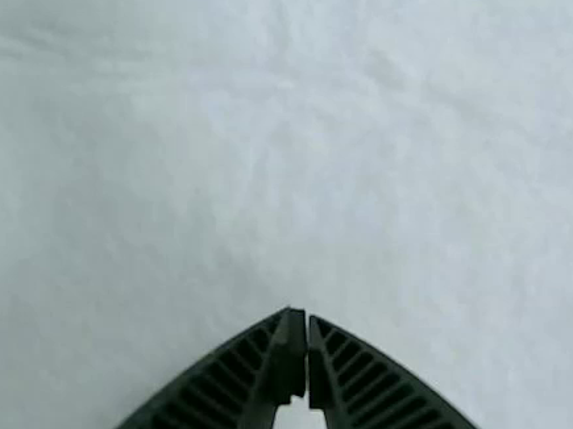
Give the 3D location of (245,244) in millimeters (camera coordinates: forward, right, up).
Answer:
(158, -11, -8)

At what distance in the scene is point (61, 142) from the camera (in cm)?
17.2

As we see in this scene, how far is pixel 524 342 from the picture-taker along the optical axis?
0.463 feet

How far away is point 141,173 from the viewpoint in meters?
0.167

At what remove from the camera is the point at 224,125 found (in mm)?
165

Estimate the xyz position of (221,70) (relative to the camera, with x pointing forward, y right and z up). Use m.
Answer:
(0.169, -0.018, 0.040)

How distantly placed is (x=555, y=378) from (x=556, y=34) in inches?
3.52

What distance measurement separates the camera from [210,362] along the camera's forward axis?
0.364 feet

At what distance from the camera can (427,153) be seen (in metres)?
0.155

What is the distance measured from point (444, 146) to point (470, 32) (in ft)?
0.107

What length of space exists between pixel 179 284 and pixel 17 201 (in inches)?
2.05

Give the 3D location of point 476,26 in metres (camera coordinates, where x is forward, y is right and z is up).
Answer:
(0.160, 0.051, 0.051)

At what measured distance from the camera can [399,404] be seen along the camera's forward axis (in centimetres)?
9.6

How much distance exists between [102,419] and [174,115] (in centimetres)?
8.3

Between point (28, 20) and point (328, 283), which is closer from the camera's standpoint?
point (328, 283)

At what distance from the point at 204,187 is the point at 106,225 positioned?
0.094 feet

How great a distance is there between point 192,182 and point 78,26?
58 mm

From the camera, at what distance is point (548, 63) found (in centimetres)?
15.4

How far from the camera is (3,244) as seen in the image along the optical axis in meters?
0.169
